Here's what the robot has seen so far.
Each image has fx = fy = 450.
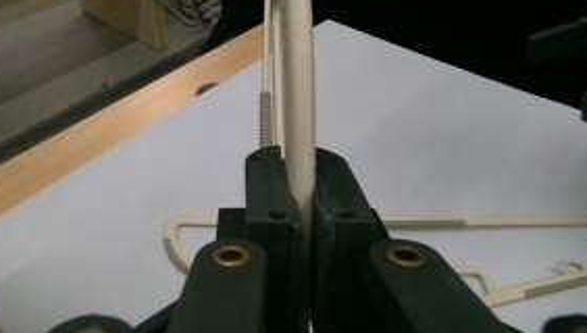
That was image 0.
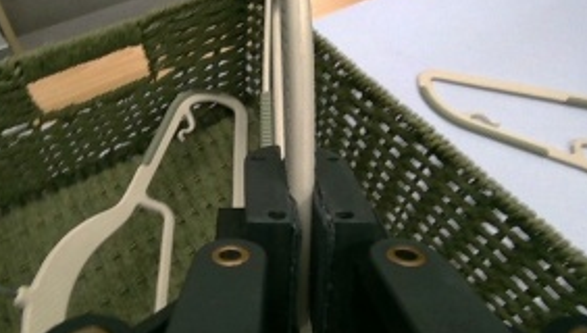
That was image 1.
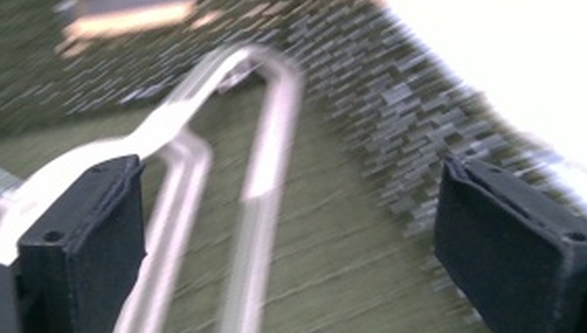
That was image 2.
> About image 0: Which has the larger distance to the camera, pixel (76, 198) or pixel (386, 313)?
Pixel (76, 198)
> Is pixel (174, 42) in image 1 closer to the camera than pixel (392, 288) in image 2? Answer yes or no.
No
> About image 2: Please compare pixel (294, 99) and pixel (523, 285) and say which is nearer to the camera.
Pixel (523, 285)
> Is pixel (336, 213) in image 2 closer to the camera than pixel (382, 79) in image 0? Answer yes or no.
Yes
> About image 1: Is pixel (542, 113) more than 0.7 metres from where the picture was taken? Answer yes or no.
No
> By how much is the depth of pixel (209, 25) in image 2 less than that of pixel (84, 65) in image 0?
1.368 metres
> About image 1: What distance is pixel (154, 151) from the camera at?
0.298 metres
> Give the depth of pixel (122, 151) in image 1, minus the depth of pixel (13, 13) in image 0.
-0.929 metres
